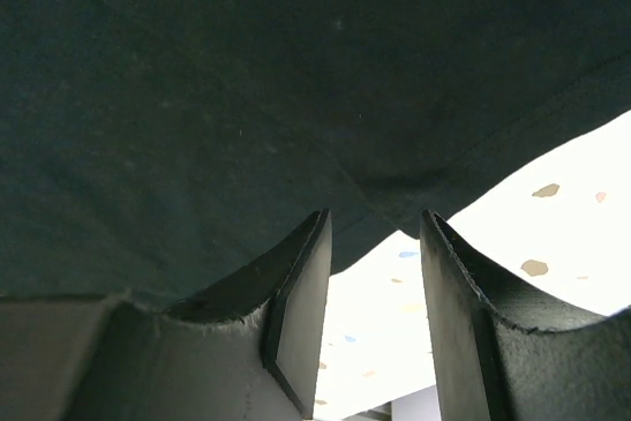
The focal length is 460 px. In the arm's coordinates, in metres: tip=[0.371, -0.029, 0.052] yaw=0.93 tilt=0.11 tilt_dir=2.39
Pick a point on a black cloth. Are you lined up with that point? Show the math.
Black cloth: at (237, 58)
Spot straight below the gripper: (373, 137)
Offset right in the picture ≈ -0.046 m
Offset up in the picture ≈ 0.035 m
Picture right, in the arm's axes = (cos(yaw), sin(yaw)) = (cos(0.93), sin(0.93)) = (0.598, 0.802)
Picture up, in the arm's axes = (-sin(yaw), cos(yaw)) = (-0.802, 0.598)
Move = offset right × picture right + offset up × picture up = -0.046 × (0.598, 0.802) + 0.035 × (-0.802, 0.598) = (-0.056, -0.016) m
Goal = tip + move = (0.371, -0.029) + (-0.056, -0.016) = (0.315, -0.045) m
Distance to move = √((-0.056)² + (-0.016)²) = 0.058 m
Lined up (within 0.02 m)? 0.058 ≥ 0.02, so no
